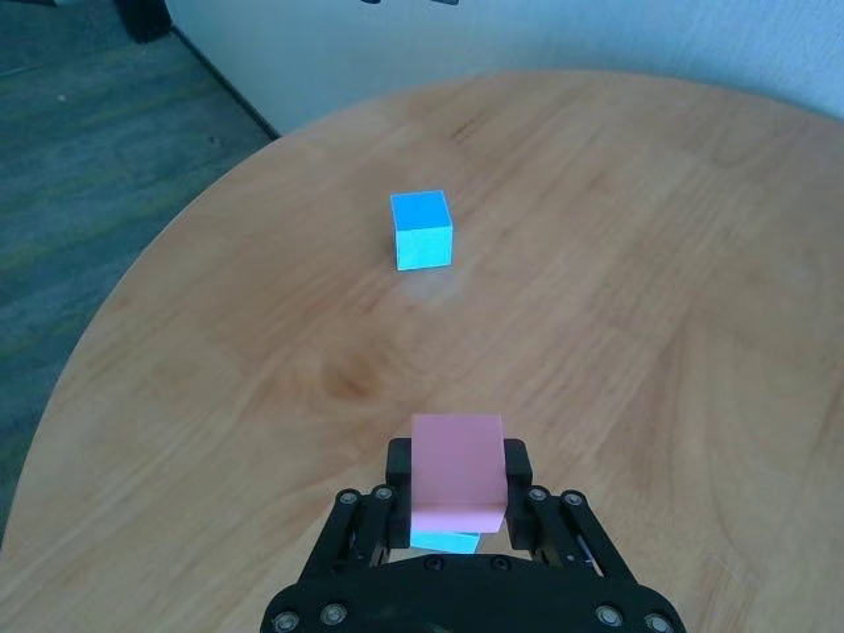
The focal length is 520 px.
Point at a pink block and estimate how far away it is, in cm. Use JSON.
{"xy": [458, 475], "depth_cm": 15.8}
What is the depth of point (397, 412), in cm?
24.4
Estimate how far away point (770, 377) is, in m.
0.26
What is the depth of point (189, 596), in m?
0.20
